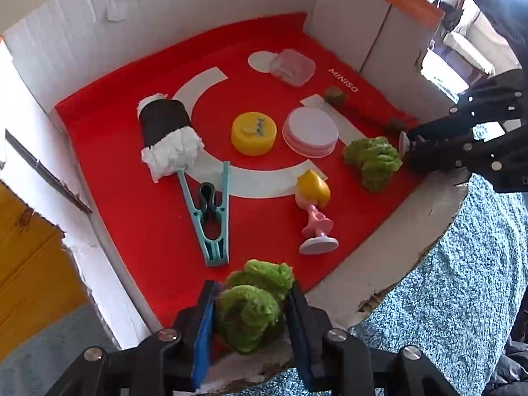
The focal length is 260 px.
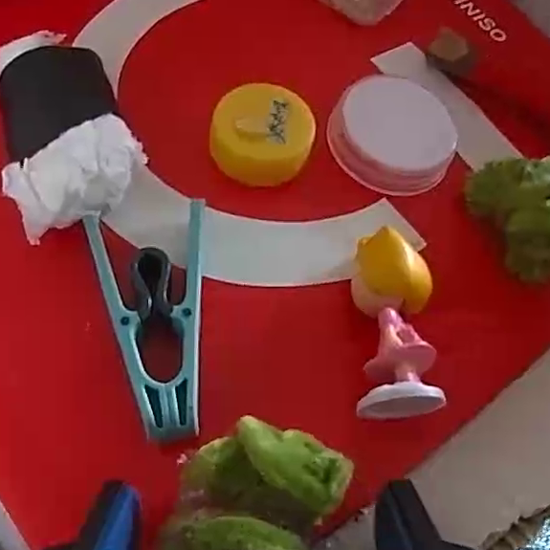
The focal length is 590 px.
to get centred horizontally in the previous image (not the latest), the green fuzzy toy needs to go left.
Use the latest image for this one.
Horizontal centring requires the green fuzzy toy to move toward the left.
